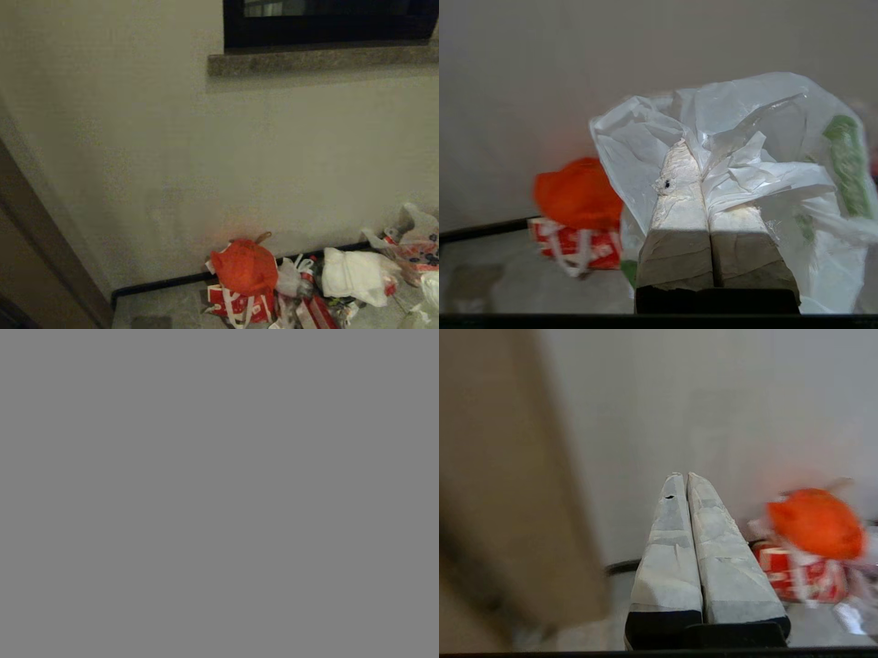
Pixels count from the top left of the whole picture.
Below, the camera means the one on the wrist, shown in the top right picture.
1. Estimate the distance between the camera and the spot at (451, 237). I need it in cm. A rough figure will do.
Maybe 102 centimetres.
2. Now determine: the spot at (479, 242) or the spot at (541, 304), which is farther from the camera?
The spot at (479, 242) sits farther back.
3. What distance separates the spot at (504, 55) from the camera? I need it in cm. A rough figure will do.
Approximately 64 centimetres.
4. From the camera's viewpoint, is the spot at (471, 138) closer in than the spot at (445, 295)? Answer yes or no.
Yes
5. Estimate, in the real 3D scene, the distance from the spot at (451, 237) to the spot at (445, 295). I need it in cm. A rough figure will do.
The distance is about 20 centimetres.
